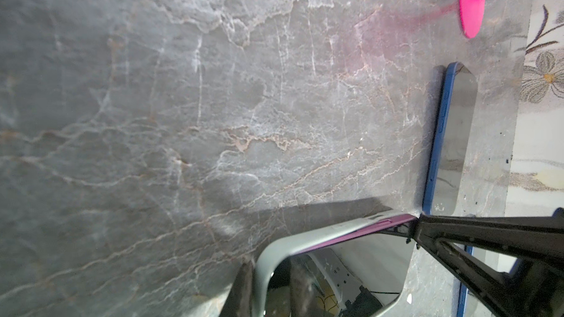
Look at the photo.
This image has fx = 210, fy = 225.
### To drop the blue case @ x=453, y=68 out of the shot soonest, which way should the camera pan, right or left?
left

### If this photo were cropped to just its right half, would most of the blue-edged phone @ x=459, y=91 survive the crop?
yes

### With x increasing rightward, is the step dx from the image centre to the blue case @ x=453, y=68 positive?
yes

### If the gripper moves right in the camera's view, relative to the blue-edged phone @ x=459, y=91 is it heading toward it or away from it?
toward it

